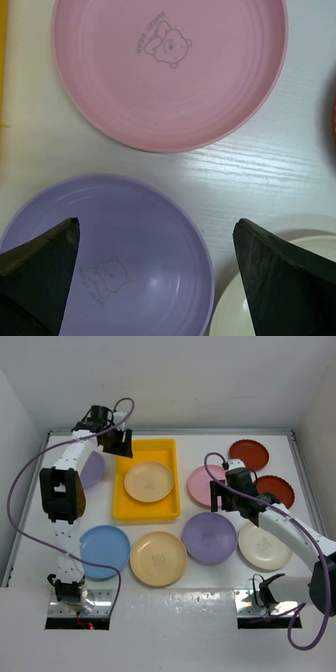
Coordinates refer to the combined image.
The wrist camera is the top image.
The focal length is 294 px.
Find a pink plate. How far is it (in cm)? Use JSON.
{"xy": [167, 67], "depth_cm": 26.7}
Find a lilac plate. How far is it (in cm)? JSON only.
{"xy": [112, 260], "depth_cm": 27.8}
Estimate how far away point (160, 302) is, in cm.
28.0
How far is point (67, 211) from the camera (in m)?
0.271
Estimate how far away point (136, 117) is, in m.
0.271
